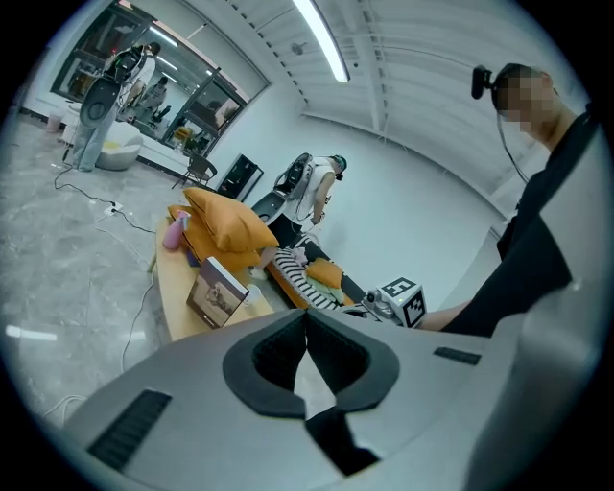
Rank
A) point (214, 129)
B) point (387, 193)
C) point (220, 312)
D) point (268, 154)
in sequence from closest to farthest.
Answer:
point (220, 312) → point (387, 193) → point (214, 129) → point (268, 154)

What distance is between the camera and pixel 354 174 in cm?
207.5

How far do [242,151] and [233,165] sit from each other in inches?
16.18

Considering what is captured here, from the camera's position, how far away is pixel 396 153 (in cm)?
180.4

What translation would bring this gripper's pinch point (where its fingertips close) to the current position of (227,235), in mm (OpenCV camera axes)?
(-308, -72, 417)

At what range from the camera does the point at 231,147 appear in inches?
92.58

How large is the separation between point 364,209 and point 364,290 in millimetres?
1095

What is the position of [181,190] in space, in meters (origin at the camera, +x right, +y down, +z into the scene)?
(-2.010, -0.819, 1.879)

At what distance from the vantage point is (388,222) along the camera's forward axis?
1.750 m

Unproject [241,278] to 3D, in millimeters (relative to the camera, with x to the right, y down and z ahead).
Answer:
(-355, 215, 758)

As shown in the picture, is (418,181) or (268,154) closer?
(418,181)

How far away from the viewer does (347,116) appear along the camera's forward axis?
7.093 feet

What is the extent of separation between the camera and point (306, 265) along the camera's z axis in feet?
6.127

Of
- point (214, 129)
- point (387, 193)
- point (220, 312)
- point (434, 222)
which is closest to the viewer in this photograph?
point (220, 312)

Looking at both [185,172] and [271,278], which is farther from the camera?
[185,172]

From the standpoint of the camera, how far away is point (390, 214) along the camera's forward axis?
1.747 meters

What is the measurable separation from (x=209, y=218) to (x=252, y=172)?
2492mm

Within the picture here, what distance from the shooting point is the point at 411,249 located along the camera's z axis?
1.560 meters

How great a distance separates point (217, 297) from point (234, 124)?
308.7cm

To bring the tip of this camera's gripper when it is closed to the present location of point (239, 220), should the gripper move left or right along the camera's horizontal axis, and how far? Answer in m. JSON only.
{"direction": "left", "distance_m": 0.300}

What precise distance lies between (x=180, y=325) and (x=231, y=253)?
1.231 ft

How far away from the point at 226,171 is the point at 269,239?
2.661 m

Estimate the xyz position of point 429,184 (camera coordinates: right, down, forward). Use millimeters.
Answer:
(1706, -764, 1546)

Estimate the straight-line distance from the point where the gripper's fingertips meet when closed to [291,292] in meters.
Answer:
1.403

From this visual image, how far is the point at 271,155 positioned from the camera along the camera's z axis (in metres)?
2.991

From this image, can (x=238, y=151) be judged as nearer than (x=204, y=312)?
No

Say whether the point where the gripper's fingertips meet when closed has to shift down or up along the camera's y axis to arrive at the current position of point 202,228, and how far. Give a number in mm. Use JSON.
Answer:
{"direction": "up", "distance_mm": 110}
